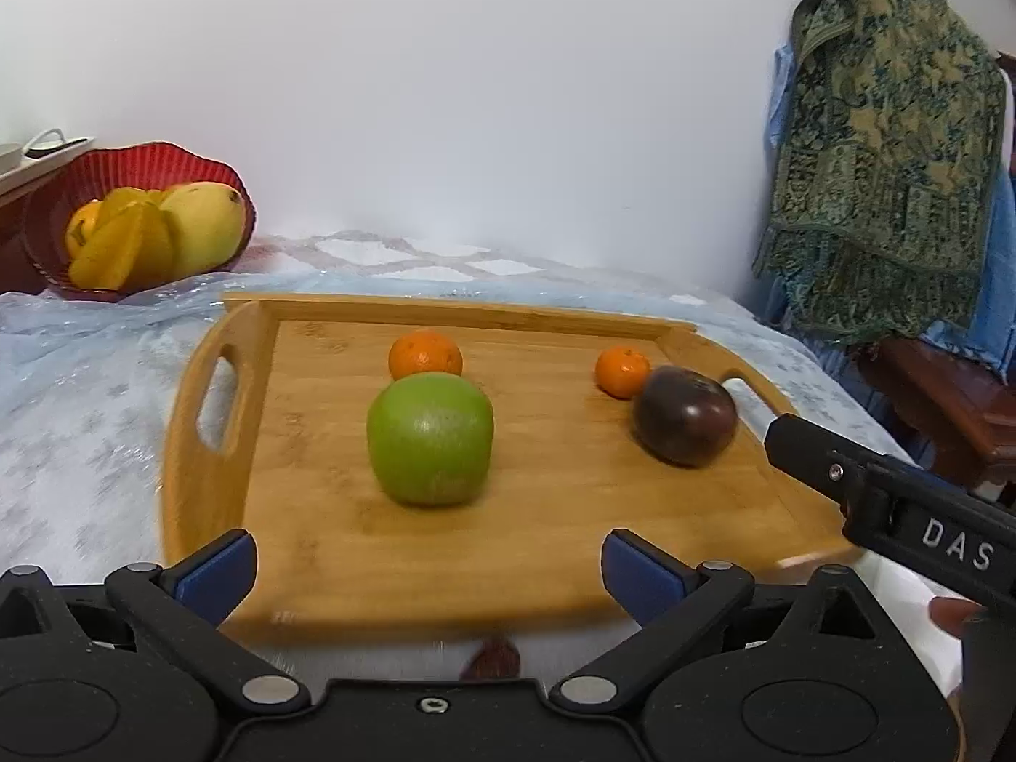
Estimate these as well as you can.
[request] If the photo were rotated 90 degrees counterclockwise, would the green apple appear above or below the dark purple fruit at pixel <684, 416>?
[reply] below
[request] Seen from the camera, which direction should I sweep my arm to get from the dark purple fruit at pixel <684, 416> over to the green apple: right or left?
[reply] left
